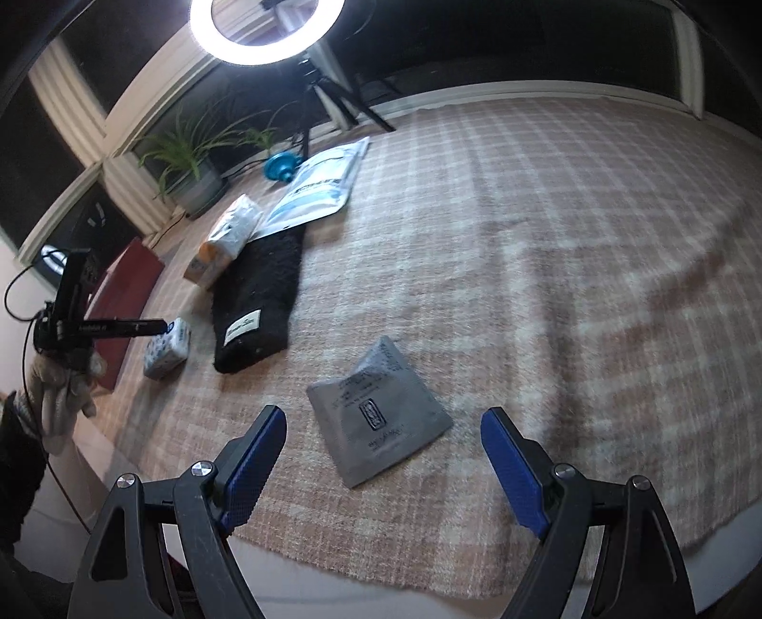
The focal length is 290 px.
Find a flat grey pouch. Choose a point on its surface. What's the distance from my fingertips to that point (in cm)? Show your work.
Where the fingertips would meet: pixel (384, 410), depth ≈ 12.9 cm
Flat grey pouch: pixel (378, 419), depth ≈ 16.3 cm
Forward = object depth − fingertip depth = 16.3 − 12.9 = 3.4 cm
Right of the fingertips ≈ -0.3 cm
Down from the fingertips ≈ 1.5 cm
Total distance = √(forward² + right² + down²) = √(3.4² + (-0.3)² + 1.5²) = 3.7 cm
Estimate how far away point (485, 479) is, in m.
0.132
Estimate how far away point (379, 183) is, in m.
0.324
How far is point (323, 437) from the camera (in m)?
0.177
